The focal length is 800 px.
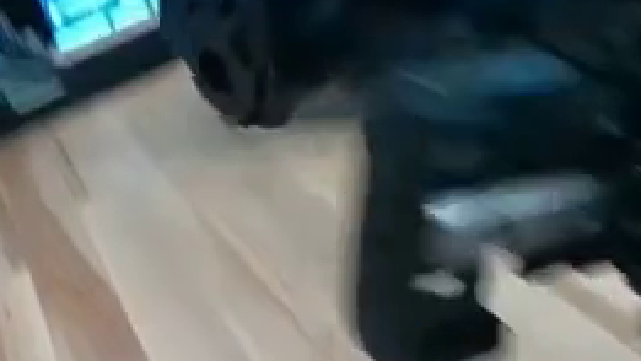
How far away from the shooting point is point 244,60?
26.6 cm

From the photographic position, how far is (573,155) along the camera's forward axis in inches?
5.87

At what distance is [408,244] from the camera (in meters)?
0.128

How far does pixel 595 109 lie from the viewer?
0.151m

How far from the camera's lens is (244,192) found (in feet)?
1.664

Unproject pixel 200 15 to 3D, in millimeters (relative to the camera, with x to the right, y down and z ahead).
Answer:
(-41, -54, 273)

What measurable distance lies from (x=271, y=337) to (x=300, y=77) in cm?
16.2

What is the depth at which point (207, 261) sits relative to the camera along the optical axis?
451mm

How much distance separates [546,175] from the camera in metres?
0.147

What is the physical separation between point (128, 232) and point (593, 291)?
279 mm

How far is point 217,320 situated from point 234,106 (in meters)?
0.155

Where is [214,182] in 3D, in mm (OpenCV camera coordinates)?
(-71, 3, 529)

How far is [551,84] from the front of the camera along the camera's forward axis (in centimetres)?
14.4

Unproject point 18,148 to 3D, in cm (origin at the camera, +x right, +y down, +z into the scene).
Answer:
(-25.4, -2.7, 65.7)

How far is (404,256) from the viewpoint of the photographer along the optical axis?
5.08 inches

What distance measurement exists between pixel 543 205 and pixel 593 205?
0.014 metres
